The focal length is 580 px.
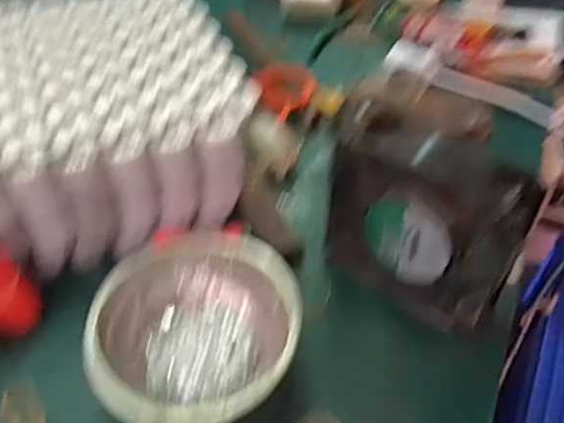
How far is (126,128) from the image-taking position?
36.9 cm

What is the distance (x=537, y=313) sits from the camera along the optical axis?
711 millimetres

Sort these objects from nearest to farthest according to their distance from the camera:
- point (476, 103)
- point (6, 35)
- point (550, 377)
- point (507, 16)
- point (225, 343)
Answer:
point (225, 343) → point (6, 35) → point (476, 103) → point (507, 16) → point (550, 377)

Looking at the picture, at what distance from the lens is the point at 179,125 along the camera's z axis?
0.376 meters

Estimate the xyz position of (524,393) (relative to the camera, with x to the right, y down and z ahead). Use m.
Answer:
(0.361, 0.272, 0.885)

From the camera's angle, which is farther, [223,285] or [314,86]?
[314,86]

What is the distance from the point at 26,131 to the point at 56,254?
0.094 meters

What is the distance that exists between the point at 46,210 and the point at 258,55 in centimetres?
34.5

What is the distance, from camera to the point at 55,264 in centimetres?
40.7

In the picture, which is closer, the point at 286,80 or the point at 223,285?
the point at 223,285

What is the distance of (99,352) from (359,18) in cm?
53.4

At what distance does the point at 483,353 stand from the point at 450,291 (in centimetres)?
4.6

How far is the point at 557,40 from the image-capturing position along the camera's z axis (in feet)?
2.125

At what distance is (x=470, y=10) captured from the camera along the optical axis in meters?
0.706

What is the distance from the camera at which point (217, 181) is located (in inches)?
16.34

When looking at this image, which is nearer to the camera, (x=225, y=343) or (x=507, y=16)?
(x=225, y=343)

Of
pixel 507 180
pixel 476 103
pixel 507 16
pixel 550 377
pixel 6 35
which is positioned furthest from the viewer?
pixel 550 377

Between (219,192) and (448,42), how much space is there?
339 millimetres

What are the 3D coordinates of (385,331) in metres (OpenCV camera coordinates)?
(0.073, 0.086, 0.416)

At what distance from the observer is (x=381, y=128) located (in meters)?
0.379

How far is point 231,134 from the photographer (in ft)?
1.255

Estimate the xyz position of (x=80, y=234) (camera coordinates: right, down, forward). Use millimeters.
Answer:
(-146, 17, 411)

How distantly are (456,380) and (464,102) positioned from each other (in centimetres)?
28.8
